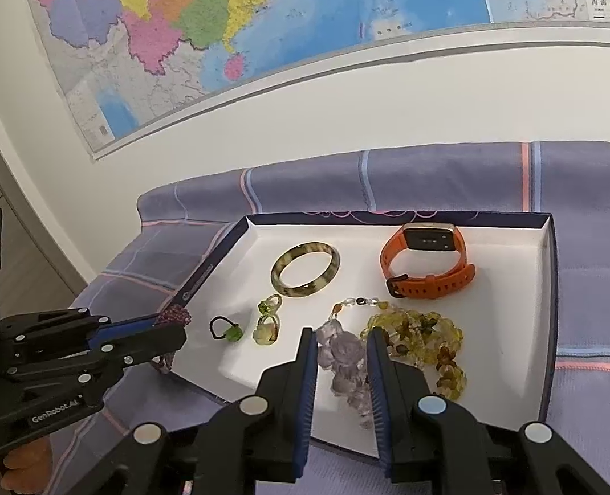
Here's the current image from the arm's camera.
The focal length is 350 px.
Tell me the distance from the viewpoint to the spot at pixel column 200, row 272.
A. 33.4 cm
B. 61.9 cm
A.
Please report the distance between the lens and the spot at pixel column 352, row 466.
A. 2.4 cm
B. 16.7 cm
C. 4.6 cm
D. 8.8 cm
B.
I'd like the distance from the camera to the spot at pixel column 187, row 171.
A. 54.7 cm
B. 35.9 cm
A.
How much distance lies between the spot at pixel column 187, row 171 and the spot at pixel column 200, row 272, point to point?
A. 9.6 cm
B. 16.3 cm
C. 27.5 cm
C.
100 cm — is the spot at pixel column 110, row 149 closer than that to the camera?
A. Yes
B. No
A.
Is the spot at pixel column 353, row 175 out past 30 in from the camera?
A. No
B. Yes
A.
